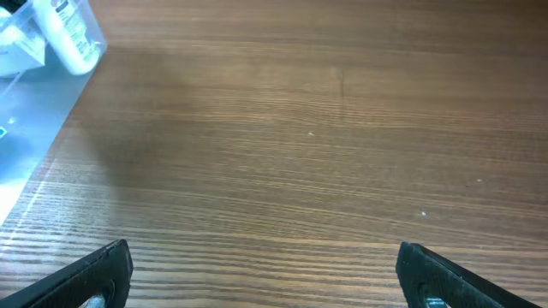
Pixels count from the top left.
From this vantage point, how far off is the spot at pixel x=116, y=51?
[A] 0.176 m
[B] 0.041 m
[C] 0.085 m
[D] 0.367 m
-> D
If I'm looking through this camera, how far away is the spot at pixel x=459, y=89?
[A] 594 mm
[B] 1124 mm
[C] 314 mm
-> C
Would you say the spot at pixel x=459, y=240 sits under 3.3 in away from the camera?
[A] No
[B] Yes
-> A
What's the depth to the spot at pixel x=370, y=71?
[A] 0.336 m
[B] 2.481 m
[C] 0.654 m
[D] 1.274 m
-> A
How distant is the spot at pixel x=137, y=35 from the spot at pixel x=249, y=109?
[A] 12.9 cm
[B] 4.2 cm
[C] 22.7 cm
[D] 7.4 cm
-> C
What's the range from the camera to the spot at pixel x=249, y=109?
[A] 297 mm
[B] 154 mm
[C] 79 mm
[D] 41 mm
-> A
